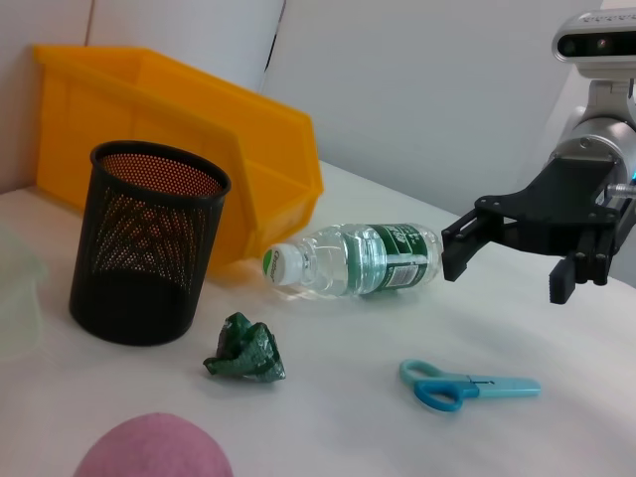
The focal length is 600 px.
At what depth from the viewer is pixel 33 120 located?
1.620 ft

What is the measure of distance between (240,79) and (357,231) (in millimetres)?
405

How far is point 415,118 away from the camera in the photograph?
0.85 metres

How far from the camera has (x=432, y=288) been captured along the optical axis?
0.59m

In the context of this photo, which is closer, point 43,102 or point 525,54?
point 43,102

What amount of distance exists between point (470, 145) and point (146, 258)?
598 millimetres

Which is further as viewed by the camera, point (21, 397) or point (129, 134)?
point (129, 134)

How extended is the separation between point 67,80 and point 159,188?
134mm

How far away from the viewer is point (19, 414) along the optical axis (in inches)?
11.77

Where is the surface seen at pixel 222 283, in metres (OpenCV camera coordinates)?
(-0.070, 0.033, 0.473)

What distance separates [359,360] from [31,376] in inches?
8.44

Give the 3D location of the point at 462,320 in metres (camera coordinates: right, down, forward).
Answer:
(0.136, 0.072, 0.546)

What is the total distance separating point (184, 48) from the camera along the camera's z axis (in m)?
0.66

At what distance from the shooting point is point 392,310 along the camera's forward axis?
52.2 centimetres

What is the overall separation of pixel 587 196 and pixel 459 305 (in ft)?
0.67

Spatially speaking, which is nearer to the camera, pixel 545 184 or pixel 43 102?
pixel 545 184

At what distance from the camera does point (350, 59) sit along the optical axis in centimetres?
84.7

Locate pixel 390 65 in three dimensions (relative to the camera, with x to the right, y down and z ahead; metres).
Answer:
(0.108, -0.242, 0.834)

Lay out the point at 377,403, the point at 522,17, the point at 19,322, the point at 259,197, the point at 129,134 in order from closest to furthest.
the point at 19,322 → the point at 377,403 → the point at 129,134 → the point at 259,197 → the point at 522,17

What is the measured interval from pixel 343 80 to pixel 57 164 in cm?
47.0

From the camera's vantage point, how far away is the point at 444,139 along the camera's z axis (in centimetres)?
84.8

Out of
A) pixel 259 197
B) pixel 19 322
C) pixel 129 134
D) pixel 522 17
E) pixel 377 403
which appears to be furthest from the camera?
pixel 522 17

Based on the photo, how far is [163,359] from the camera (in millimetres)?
371
